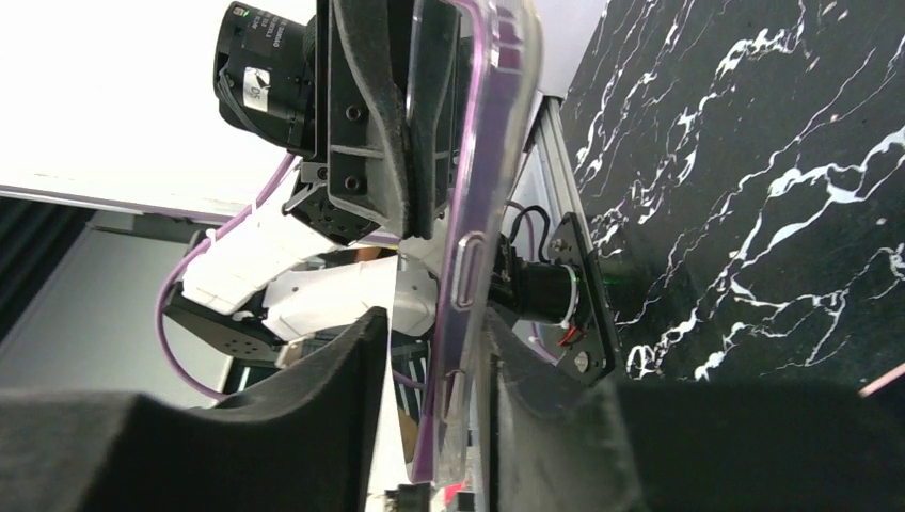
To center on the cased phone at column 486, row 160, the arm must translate right.
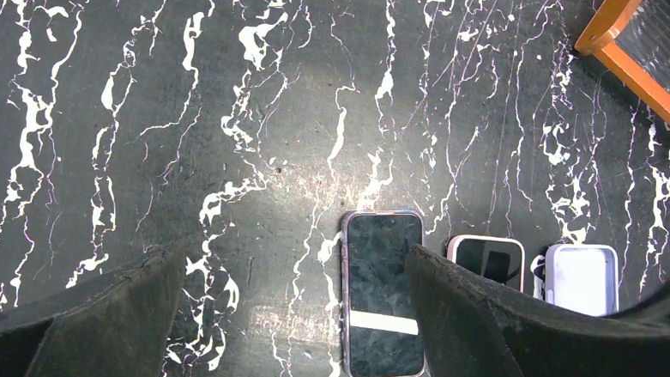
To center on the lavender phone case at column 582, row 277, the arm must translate right.
